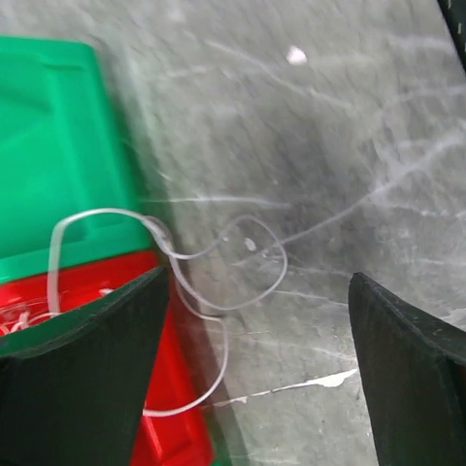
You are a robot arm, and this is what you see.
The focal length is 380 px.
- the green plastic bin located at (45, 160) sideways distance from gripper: 152 mm to the left
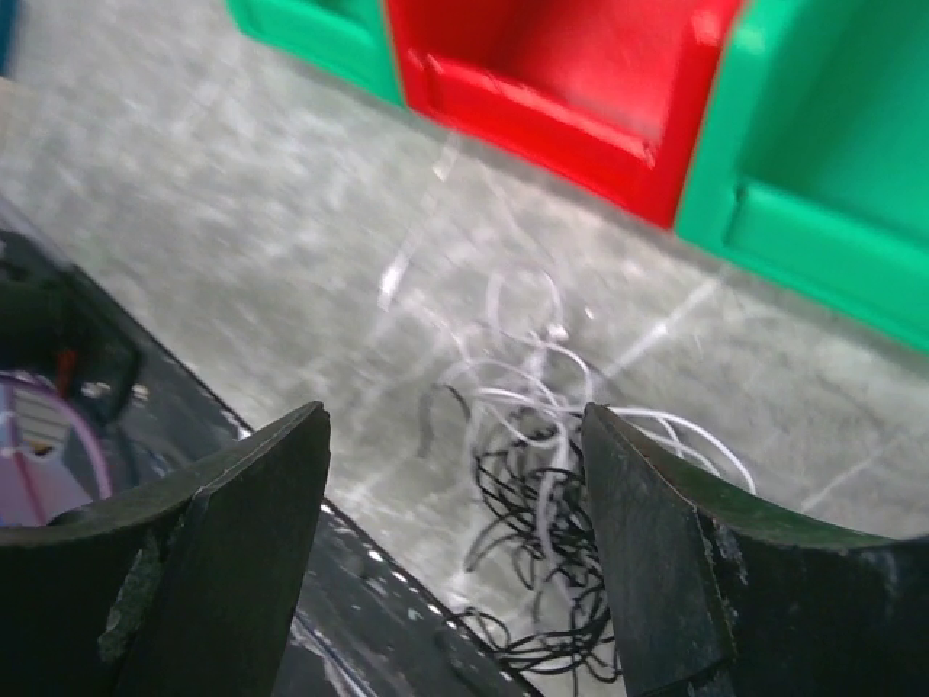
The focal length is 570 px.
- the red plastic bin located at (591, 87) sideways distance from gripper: 49 mm to the right
